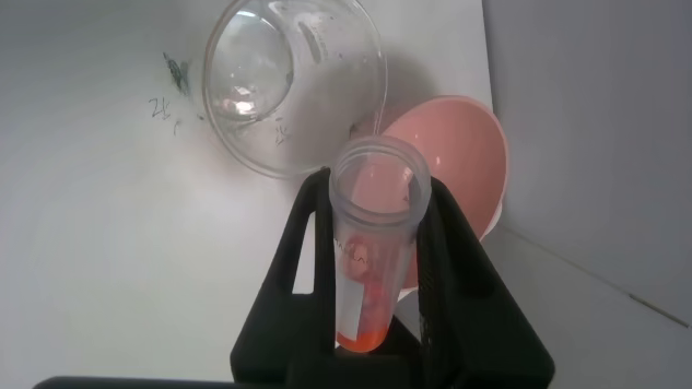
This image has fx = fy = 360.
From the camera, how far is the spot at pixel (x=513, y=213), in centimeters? 41.7
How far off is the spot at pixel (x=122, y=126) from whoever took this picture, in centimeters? 20.6
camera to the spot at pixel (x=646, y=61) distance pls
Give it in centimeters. 22.5
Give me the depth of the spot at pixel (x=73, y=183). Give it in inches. 8.0
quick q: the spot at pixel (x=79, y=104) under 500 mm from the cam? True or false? true
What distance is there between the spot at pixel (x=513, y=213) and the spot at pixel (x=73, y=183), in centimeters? 41.6
